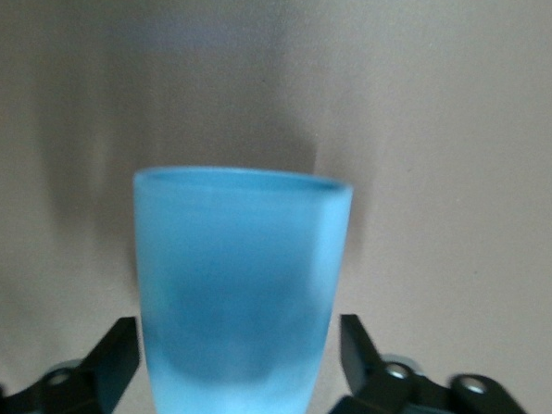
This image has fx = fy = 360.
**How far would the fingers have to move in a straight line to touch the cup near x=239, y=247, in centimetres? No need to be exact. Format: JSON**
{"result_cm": 7}

